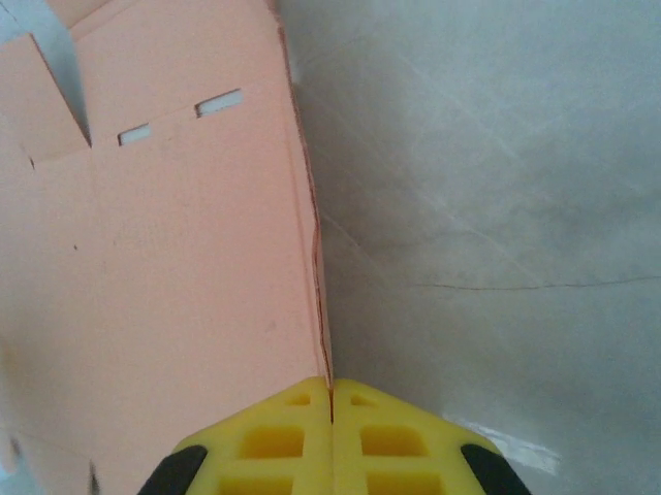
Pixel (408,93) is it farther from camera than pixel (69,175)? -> No.
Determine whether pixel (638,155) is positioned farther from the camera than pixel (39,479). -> No.
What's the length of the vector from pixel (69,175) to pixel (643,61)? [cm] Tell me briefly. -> Estimated: 19.6 centimeters.
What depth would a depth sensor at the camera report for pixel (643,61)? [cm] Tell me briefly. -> Somewhere near 7.7 centimeters.
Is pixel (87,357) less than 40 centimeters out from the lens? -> Yes.
